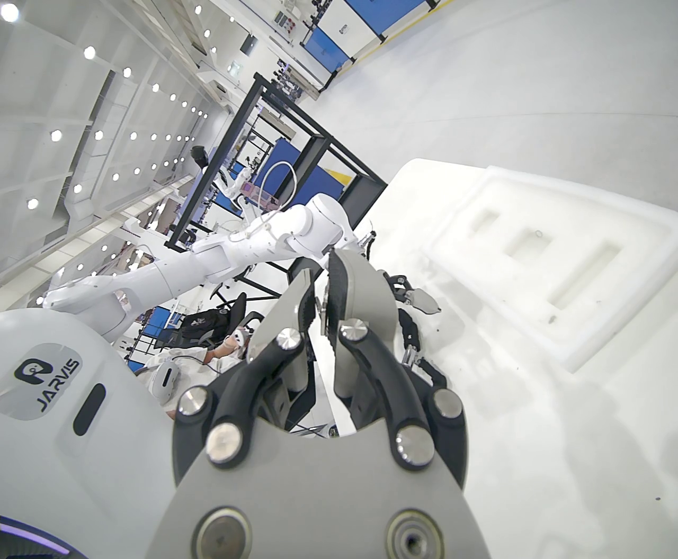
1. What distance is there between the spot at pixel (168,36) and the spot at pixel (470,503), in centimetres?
Around 609.9 centimetres.
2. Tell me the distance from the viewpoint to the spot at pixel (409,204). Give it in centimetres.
Around 66.6 centimetres.
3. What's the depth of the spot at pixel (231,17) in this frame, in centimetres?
The spot at pixel (231,17) sits about 457.0 centimetres away.
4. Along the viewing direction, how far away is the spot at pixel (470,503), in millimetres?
Looks like 291 millimetres.
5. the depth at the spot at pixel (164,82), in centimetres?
I'd say 478.4 centimetres.
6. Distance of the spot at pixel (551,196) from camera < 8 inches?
no
